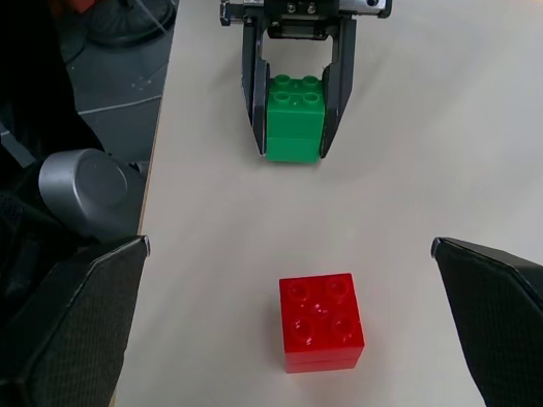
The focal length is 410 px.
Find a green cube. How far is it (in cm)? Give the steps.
Position in the image: (296, 100)
Endpoints: (293, 161), (297, 79)
Span in the image = √((297 - 293)² + (161 - 79)²) = 82 px
Real span ≈ 4.7 cm
Distance = focal length · real span / span in the image = 410 · 4.7 / 82 = 23.5 cm
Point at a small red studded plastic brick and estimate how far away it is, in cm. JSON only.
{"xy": [324, 335], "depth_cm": 15.6}
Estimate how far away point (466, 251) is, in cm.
8.8
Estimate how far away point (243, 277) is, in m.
0.212
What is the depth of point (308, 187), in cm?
24.3
